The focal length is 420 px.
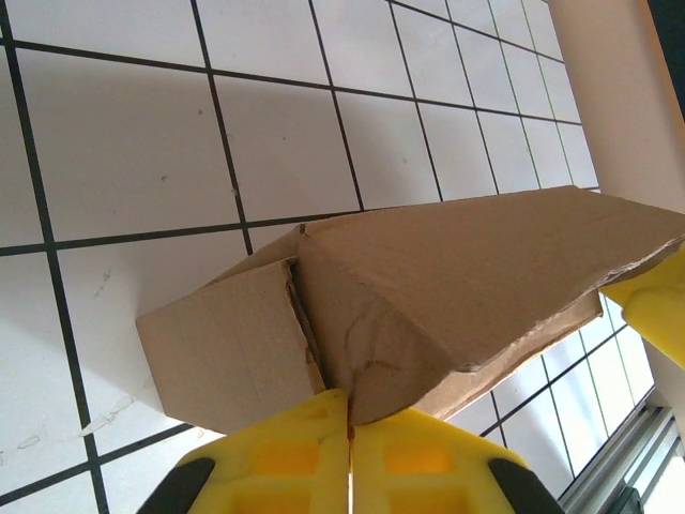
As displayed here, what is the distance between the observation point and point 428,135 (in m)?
0.392

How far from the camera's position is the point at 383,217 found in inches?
4.59

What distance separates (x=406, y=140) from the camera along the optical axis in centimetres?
36.9

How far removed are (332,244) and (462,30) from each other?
472 millimetres

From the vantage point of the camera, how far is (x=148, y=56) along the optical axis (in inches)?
9.47

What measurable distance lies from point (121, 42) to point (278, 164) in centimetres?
11.0

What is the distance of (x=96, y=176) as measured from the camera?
8.35 inches

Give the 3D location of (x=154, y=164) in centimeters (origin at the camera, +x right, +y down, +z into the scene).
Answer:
(-10.2, -5.2, 23.1)

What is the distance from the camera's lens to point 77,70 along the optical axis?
21.6 cm

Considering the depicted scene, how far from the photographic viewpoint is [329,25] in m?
0.338

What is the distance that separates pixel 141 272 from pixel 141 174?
0.176 feet

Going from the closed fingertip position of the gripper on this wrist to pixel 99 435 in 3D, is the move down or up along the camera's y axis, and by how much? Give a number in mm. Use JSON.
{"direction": "down", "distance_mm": 46}

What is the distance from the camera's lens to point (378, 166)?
0.341 metres

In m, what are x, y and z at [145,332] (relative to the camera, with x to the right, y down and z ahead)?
(-0.094, 0.035, 0.202)

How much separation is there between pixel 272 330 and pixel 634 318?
0.483 feet

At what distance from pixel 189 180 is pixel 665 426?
730 mm

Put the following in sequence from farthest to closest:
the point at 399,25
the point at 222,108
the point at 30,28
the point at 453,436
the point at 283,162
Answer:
1. the point at 399,25
2. the point at 283,162
3. the point at 222,108
4. the point at 30,28
5. the point at 453,436

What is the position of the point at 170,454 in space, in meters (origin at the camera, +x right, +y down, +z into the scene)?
(-0.084, 0.097, 0.208)

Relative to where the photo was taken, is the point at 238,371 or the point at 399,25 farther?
the point at 399,25

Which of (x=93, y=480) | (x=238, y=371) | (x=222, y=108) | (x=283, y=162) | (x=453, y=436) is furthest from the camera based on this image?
(x=283, y=162)

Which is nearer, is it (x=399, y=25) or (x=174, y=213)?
(x=174, y=213)

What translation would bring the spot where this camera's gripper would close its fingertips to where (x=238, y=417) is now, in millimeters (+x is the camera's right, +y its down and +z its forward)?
(-37, 21, 53)

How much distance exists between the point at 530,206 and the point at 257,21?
24.4 cm

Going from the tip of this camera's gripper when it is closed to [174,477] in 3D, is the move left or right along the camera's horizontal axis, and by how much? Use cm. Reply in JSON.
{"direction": "left", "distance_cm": 2.5}

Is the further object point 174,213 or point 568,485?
point 568,485

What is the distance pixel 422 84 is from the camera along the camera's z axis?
1.319ft

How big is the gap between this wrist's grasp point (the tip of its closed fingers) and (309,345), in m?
0.018
